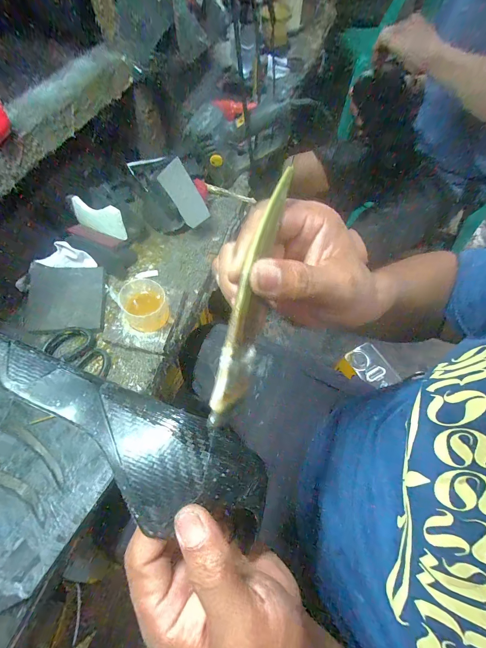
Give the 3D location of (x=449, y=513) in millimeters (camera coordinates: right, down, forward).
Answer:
(143, 133, 179)

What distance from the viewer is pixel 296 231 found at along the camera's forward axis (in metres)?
0.174

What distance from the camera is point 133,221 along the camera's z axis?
0.550 metres

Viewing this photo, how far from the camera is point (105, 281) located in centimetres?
48.8

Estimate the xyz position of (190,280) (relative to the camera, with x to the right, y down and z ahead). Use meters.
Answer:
(-0.097, -0.074, 0.509)

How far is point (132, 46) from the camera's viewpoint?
0.534 metres

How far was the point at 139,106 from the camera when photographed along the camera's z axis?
0.597 m

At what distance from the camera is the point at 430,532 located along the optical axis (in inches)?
7.15

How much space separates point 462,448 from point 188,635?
212 mm

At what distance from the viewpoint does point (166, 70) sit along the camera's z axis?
22.03 inches

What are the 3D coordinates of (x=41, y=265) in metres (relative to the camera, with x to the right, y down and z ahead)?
(-0.345, -0.095, 0.480)

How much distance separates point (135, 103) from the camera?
59.1 centimetres

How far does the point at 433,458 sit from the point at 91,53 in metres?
0.781

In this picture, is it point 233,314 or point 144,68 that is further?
point 144,68

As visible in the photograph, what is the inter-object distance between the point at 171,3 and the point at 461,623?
0.787m

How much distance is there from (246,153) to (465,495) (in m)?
0.690

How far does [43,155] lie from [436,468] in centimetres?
68.4

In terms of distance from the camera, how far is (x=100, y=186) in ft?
1.853

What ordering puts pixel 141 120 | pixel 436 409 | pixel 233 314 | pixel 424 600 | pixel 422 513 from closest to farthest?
1. pixel 233 314
2. pixel 424 600
3. pixel 422 513
4. pixel 436 409
5. pixel 141 120

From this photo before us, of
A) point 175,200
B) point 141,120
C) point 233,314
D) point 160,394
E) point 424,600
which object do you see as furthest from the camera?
point 141,120

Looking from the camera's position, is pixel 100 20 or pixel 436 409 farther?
pixel 100 20

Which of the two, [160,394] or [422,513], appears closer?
[422,513]

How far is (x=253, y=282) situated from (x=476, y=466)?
0.661 ft
